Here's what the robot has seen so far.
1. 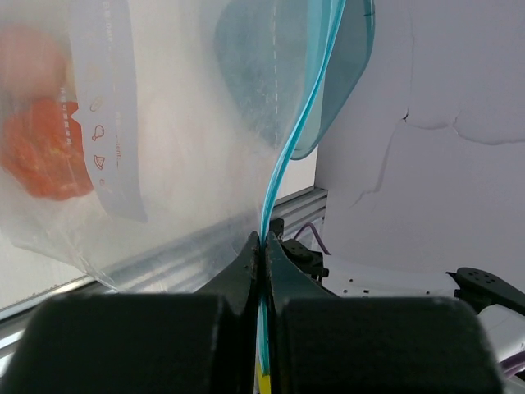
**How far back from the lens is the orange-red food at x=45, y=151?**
11.1 inches

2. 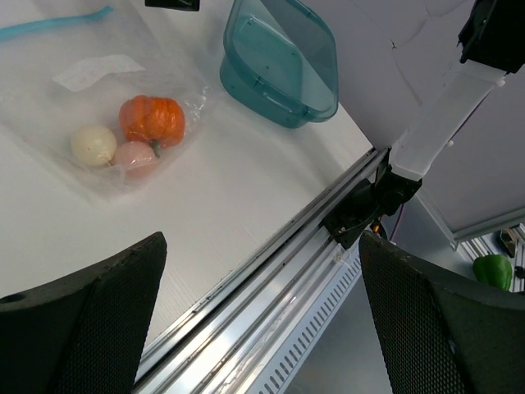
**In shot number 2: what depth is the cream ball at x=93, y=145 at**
14.8 inches

